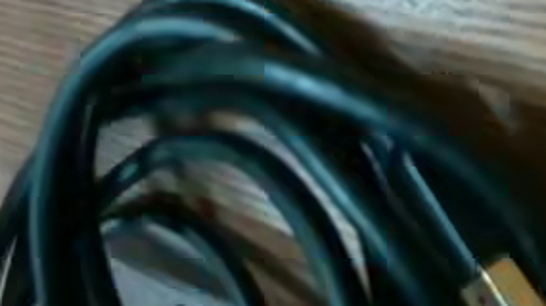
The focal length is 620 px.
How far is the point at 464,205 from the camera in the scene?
8.2cm

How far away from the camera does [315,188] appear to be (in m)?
0.108

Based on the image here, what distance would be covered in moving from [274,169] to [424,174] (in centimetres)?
3.2

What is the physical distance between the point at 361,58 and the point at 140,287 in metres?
0.099

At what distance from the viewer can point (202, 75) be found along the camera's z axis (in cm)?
10.5

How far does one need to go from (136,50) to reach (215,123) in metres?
0.021

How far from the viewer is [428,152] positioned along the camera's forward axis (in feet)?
0.265

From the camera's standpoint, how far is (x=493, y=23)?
83 millimetres

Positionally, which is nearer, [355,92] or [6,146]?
[355,92]

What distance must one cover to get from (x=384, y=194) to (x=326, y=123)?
0.045ft

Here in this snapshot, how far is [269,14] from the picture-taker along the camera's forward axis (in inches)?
3.95

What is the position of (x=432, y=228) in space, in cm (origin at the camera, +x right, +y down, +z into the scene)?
(2.2, 1.0, 8.4)

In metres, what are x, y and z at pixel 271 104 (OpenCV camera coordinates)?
(0.000, -0.008, 0.096)

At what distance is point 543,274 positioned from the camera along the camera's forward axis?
77 mm

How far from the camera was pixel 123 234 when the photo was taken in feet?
0.536

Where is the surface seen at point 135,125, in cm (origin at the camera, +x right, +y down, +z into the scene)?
(-2.9, -0.6, 14.4)

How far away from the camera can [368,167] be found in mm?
90

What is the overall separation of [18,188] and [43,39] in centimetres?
3.7

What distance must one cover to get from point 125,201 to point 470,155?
99 millimetres
